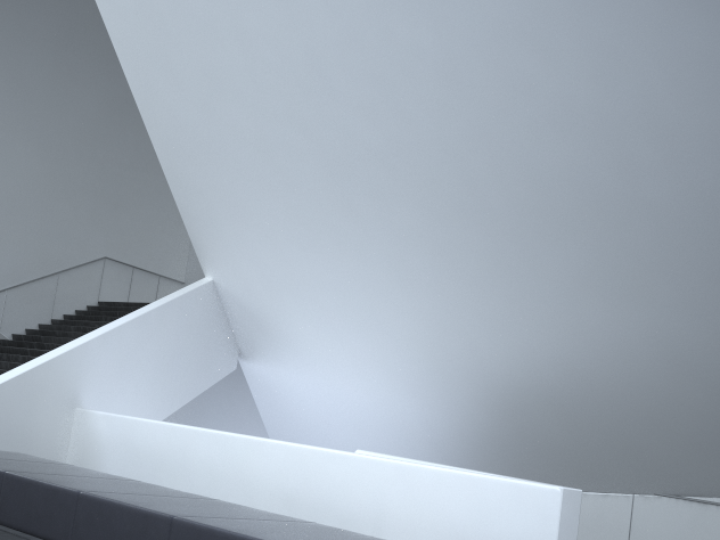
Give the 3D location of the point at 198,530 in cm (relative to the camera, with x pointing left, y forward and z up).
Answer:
(107, 658, -172)

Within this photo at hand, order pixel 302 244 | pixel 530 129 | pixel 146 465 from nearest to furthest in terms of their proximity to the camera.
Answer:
pixel 530 129, pixel 146 465, pixel 302 244

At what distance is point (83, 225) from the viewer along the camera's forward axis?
23695mm

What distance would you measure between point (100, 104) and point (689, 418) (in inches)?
671

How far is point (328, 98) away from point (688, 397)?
530cm

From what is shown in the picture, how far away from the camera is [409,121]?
11.3 metres

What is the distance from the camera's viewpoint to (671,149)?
904 cm

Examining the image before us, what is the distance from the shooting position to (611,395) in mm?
12077

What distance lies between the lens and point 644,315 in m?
10.7

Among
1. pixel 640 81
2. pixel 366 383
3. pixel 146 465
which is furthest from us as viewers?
pixel 366 383

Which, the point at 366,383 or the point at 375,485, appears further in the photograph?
the point at 366,383

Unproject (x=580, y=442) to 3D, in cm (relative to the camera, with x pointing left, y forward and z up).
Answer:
(-285, 1324, -224)

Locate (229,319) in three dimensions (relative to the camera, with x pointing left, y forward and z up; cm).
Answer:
(249, 1916, -95)

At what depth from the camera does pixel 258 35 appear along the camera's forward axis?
12.3m

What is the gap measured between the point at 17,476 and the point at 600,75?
6.05m

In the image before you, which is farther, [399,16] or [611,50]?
[399,16]

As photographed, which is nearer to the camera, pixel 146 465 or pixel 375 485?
pixel 375 485

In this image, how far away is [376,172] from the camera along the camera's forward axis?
490 inches

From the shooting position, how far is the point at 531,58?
9475mm

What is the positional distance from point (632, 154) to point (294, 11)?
4.27m

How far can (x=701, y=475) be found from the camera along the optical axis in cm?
1187

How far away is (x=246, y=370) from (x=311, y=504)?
9517 mm

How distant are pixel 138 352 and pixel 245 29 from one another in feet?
19.8
